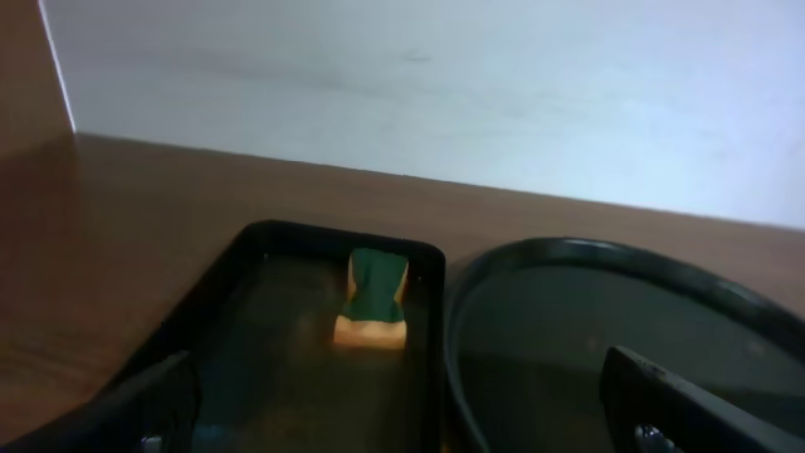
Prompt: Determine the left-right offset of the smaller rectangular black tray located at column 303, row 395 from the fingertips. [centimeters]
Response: left: 6.7 cm

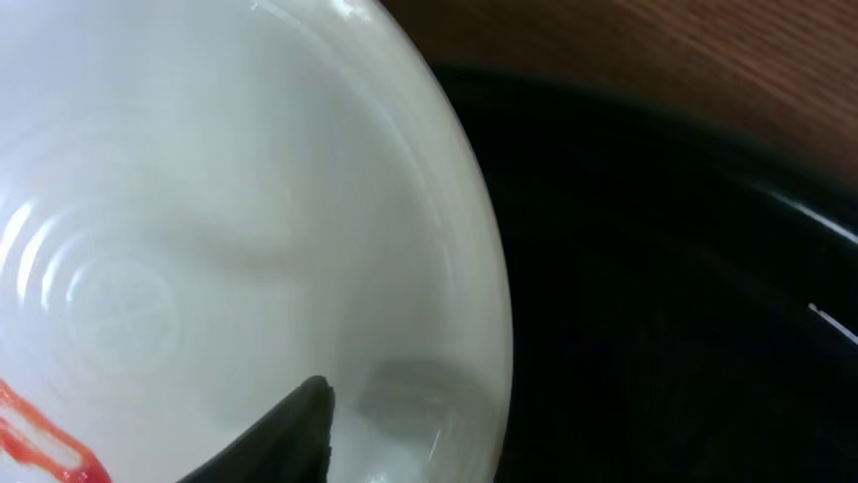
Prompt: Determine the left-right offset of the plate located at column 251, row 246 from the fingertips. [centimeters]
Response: left: 4.3 cm

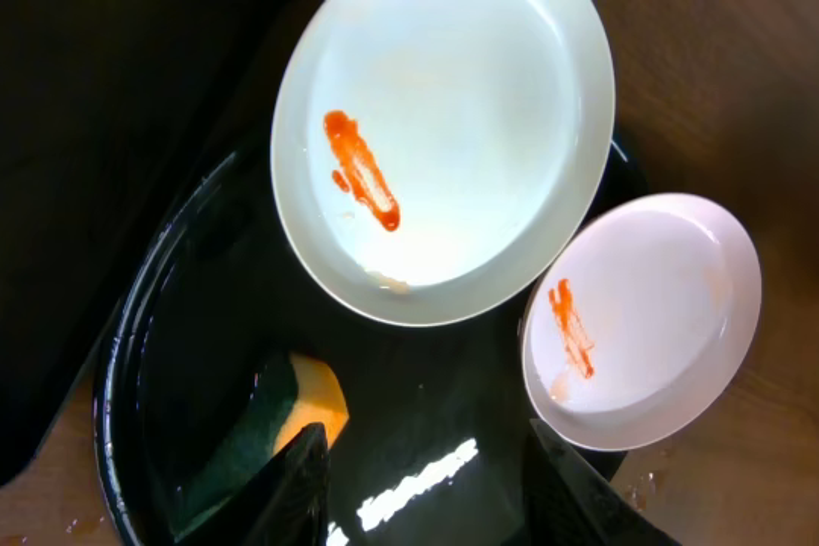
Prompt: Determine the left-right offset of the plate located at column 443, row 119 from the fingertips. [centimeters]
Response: right: 0.8 cm

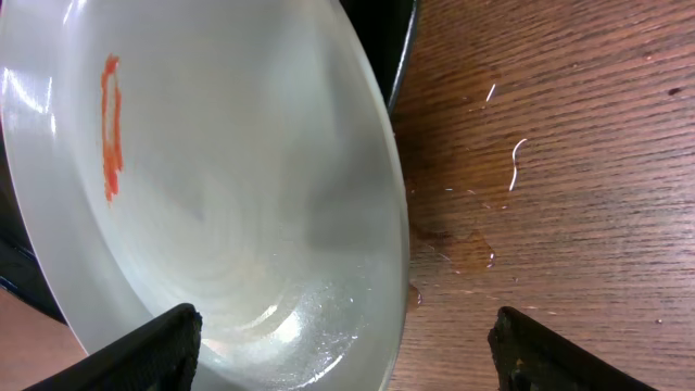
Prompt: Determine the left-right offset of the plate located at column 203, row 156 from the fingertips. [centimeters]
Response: left: 5.3 cm

